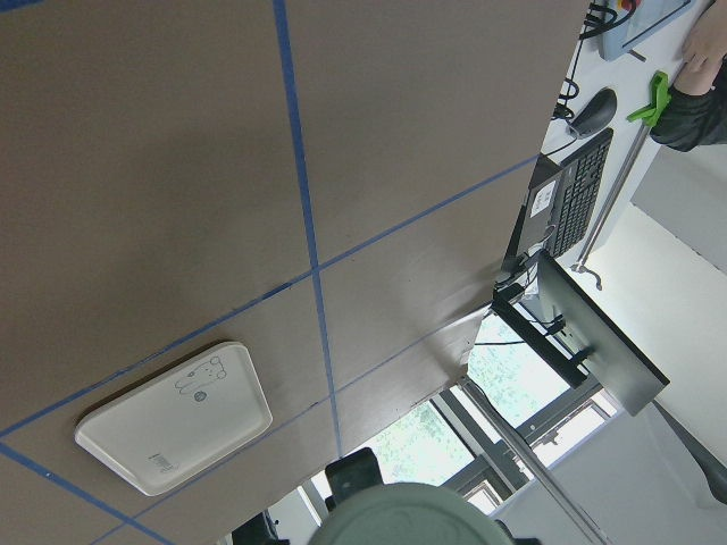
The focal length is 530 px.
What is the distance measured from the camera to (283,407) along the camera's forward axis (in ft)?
2.992

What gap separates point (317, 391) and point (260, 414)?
0.117m

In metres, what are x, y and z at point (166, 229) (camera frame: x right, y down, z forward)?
(-0.183, -0.042, 0.491)

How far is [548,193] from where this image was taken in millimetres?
1034

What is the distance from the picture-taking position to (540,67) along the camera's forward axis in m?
0.650

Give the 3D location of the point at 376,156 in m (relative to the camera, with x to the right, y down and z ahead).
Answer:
(0.015, -0.133, 0.590)

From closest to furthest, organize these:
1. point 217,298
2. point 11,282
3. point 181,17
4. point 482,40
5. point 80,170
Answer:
1. point 181,17
2. point 80,170
3. point 11,282
4. point 482,40
5. point 217,298

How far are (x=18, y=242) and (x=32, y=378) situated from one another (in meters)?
0.180

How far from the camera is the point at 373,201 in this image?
0.645m

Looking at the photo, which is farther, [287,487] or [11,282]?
[287,487]

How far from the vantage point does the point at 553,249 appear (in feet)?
4.712

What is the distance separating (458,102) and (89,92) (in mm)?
390

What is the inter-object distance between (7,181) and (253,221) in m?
0.224

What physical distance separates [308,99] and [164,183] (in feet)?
0.486

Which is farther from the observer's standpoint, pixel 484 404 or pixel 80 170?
pixel 484 404

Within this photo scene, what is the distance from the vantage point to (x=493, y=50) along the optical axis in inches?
22.75

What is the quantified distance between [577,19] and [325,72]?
35.0 cm

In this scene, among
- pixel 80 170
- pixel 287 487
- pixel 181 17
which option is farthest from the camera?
pixel 287 487

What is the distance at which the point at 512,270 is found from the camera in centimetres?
127.6

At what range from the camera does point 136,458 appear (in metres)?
0.743

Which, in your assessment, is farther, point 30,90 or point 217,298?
point 217,298

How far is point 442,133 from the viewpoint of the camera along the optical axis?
63.0 centimetres

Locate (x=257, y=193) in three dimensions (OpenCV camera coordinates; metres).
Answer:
(-0.106, -0.081, 0.525)
